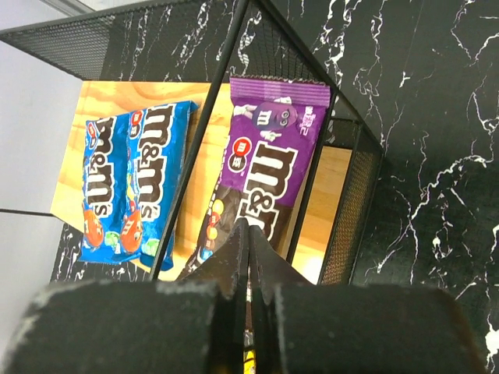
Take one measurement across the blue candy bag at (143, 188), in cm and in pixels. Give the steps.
Physical size ≈ 11.7 cm
Edge pixels: (126, 260), (165, 104)
Size in the image = √((165 - 126)² + (260 - 104)²) = 161 px
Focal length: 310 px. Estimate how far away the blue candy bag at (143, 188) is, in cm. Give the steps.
Distance = focal length · physical size / size in the image = 310 · 11.7 / 161 = 22.5 cm
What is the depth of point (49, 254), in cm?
67.1
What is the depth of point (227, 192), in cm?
17.5
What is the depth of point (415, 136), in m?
0.295
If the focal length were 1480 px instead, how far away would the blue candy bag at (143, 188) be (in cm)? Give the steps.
Distance = focal length · physical size / size in the image = 1480 · 11.7 / 161 = 107.6 cm
